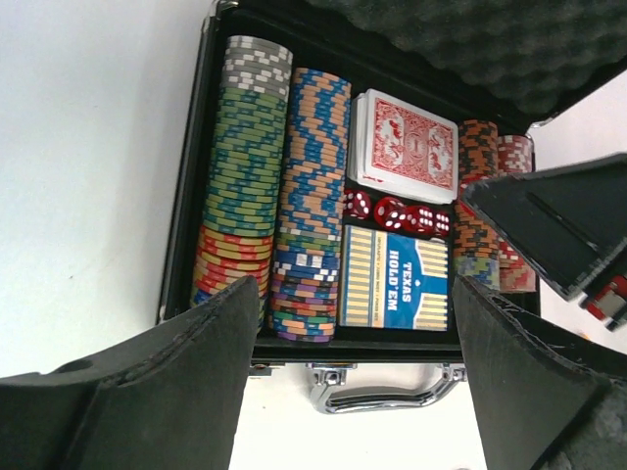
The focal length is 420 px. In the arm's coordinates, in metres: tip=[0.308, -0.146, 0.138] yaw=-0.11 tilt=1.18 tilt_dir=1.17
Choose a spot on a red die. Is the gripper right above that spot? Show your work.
Red die: at (388, 212)
Going straight down, the gripper lands at: (237, 303)
Gap right in the image ≈ 0.095 m
Gap up in the image ≈ 0.064 m
Image right, in the arm's axes = (cos(yaw), sin(yaw)) = (cos(-0.11), sin(-0.11)) = (0.994, -0.110)
Image up, in the arm's axes = (-sin(yaw), cos(yaw)) = (0.110, 0.994)
Move = gap right * image right + gap up * image up = 0.095 * (0.994, -0.110) + 0.064 * (0.110, 0.994) = (0.101, 0.053) m
New position = tip + move = (0.308, -0.146) + (0.101, 0.053) = (0.409, -0.093) m
Distance to move = sqrt(0.101^2 + 0.053^2) = 0.114 m
Lined up (within 0.02 m)? 0.114 >= 0.02, so no
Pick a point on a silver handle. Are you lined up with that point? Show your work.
Silver handle: at (371, 399)
Going straight down, the gripper lands at: (237, 303)
Gap right in the image ≈ 0.094 m
Gap up in the image ≈ -0.063 m
Image right, in the arm's axes = (cos(yaw), sin(yaw)) = (cos(-0.11), sin(-0.11)) = (0.994, -0.110)
Image up, in the arm's axes = (-sin(yaw), cos(yaw)) = (0.110, 0.994)
Move = gap right * image right + gap up * image up = 0.094 * (0.994, -0.110) + (-0.063) * (0.110, 0.994) = (0.087, -0.073) m
New position = tip + move = (0.308, -0.146) + (0.087, -0.073) = (0.395, -0.219) m
Distance to move = sqrt(0.087^2 + (-0.073)^2) = 0.114 m
Lined up (within 0.02 m)? 0.114 >= 0.02, so no
